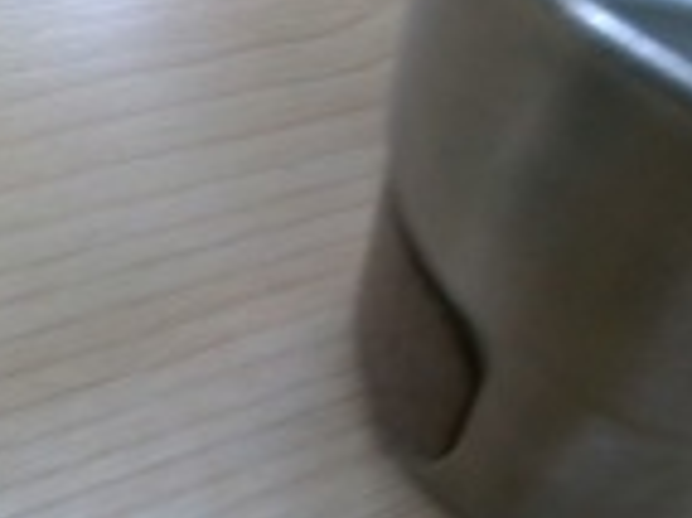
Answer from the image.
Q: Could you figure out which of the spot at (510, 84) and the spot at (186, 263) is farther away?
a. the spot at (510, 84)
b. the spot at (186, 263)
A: b
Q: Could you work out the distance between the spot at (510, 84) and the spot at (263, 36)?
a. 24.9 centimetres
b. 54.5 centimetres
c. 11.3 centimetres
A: c
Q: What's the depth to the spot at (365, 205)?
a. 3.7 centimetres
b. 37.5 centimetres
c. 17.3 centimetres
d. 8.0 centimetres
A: c
